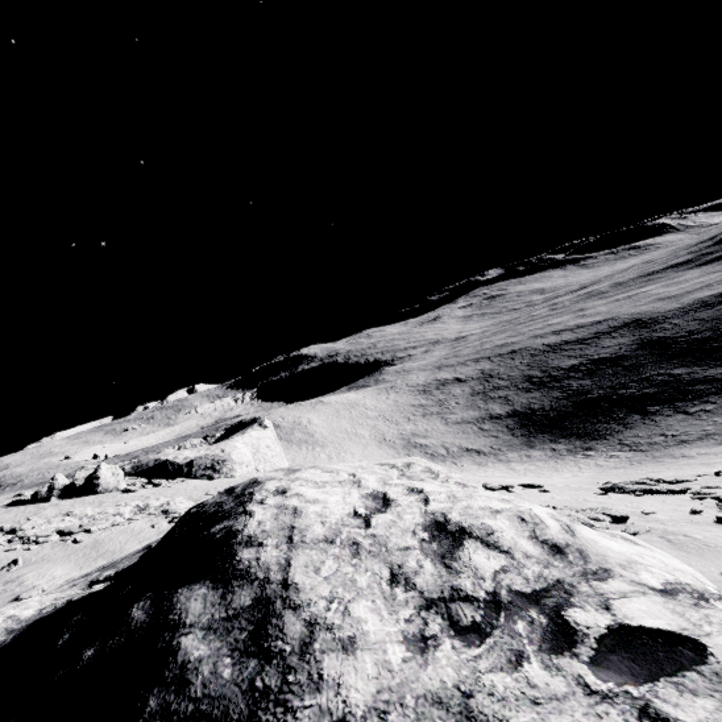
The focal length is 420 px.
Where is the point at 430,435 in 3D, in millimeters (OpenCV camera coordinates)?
(12432, 13755, 77268)

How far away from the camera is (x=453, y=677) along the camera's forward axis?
4034 mm

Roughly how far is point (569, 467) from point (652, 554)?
170 ft

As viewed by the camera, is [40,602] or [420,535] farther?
[40,602]

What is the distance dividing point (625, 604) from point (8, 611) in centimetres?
990

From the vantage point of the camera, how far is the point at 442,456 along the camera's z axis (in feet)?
225

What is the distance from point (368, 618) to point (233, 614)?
4.93 ft

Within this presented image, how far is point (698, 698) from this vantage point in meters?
3.55

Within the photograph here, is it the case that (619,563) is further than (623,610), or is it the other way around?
(619,563)

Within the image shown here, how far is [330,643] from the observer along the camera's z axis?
14.2 feet

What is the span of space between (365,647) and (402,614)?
626 mm

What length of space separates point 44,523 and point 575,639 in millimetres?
28315

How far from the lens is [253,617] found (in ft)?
15.4

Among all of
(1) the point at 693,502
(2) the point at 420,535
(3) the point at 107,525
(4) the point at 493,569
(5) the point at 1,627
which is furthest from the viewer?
(3) the point at 107,525

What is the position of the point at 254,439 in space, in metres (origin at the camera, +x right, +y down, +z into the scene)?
(-13.94, 10.43, 55.06)

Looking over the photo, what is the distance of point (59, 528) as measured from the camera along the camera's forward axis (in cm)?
2199

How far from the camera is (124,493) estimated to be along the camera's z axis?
1357 inches

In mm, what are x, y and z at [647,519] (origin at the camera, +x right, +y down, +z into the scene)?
(10857, 6078, 16484)

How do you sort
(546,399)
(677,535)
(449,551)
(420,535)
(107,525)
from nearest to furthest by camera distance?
1. (449,551)
2. (420,535)
3. (677,535)
4. (107,525)
5. (546,399)

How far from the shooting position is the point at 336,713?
3667 mm

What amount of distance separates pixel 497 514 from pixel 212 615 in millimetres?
4170

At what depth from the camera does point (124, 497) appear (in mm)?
32368

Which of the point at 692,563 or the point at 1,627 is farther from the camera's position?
the point at 692,563
